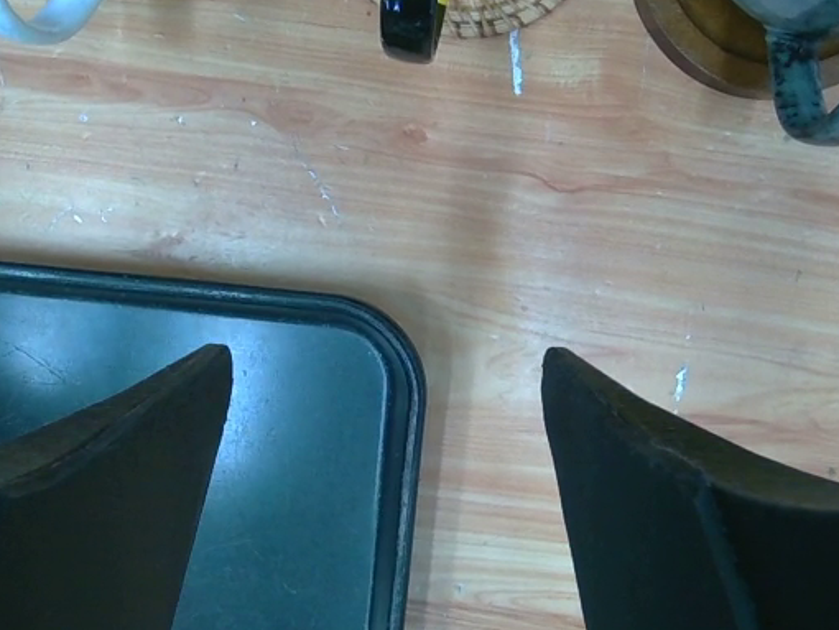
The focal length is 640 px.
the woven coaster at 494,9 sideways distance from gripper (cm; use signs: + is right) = 3.7
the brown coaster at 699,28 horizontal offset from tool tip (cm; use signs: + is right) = 11.1
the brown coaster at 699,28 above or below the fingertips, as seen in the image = above
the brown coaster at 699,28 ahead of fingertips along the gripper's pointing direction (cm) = 13.8
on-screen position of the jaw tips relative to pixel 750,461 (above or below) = above
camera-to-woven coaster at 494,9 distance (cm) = 23.7
